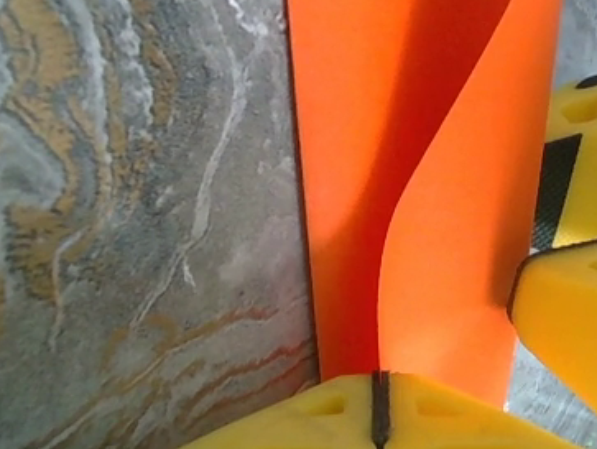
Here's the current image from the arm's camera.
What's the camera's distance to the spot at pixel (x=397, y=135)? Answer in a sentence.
In this image, the depth of the spot at pixel (x=397, y=135) is roughly 9.4 centimetres.
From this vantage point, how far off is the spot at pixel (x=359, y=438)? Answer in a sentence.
In camera coordinates, the spot at pixel (x=359, y=438) has a depth of 7.2 centimetres.
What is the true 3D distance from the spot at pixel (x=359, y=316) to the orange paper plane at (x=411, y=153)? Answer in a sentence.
The distance separating the spot at pixel (x=359, y=316) and the orange paper plane at (x=411, y=153) is roughly 2.6 centimetres.
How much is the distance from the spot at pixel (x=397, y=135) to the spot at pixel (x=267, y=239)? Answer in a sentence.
The real-world distance between the spot at pixel (x=397, y=135) and the spot at pixel (x=267, y=239) is approximately 2.6 centimetres.
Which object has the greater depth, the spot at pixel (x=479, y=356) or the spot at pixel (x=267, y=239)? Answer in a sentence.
Seen from the camera, of the spot at pixel (x=479, y=356) and the spot at pixel (x=267, y=239) the further one is the spot at pixel (x=479, y=356).
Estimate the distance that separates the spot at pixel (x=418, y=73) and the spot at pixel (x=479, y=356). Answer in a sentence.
In the real scene, the spot at pixel (x=418, y=73) and the spot at pixel (x=479, y=356) are separated by 5.1 centimetres, point to point.
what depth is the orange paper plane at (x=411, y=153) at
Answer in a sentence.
The orange paper plane at (x=411, y=153) is at a depth of 9.7 centimetres.
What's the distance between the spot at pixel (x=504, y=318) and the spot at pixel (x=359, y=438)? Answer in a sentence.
The Euclidean distance from the spot at pixel (x=504, y=318) to the spot at pixel (x=359, y=438) measures 5.1 centimetres.
